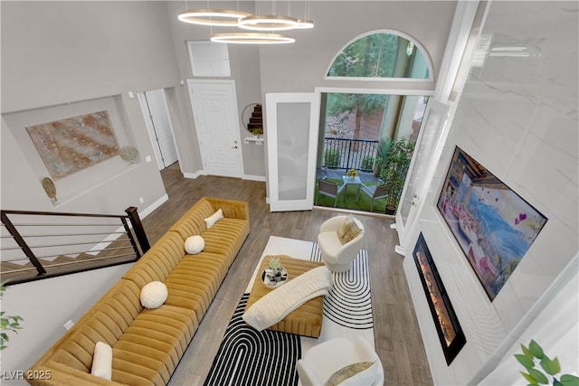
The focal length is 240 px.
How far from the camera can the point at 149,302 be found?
2686 millimetres

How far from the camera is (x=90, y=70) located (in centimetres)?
361

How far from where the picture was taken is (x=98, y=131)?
411 centimetres

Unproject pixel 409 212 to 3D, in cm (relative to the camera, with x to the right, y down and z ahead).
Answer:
(209, 35, 411)

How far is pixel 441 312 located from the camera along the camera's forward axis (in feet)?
8.34

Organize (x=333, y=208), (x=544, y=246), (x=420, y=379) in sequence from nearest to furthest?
(x=544, y=246) < (x=420, y=379) < (x=333, y=208)

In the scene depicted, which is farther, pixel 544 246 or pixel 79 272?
pixel 79 272

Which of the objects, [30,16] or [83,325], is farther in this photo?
[30,16]

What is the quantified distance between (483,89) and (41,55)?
5.11m

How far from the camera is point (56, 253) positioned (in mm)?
3436

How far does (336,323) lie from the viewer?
3045 mm

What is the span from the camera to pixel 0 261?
8.09 ft

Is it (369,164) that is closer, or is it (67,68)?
(67,68)

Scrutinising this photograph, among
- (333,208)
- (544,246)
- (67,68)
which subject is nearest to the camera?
(544,246)

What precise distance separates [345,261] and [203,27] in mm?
5398

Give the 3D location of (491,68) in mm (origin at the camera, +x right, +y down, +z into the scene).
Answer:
(1822, -1125, 2125)

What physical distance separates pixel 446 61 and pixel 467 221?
2.56 metres

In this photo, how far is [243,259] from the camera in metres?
3.96

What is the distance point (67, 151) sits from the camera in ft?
12.2

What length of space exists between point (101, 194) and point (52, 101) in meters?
1.51

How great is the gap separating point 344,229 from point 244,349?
2045 millimetres

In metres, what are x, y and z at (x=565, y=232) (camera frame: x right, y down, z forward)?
(1.55, 0.22, 1.33)

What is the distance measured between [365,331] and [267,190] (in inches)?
135
